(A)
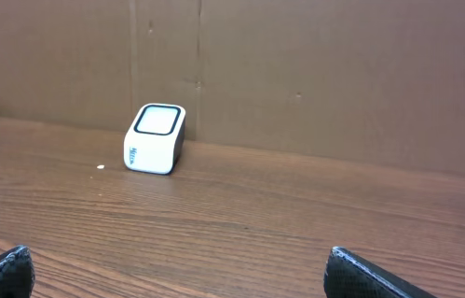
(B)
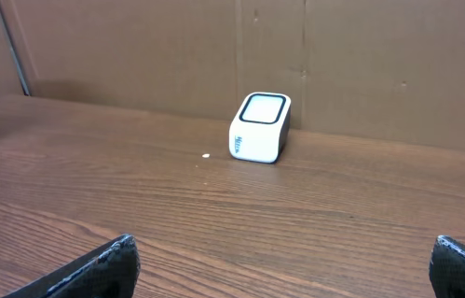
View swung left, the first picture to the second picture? yes
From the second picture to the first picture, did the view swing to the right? yes
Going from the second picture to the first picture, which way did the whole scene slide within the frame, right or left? left
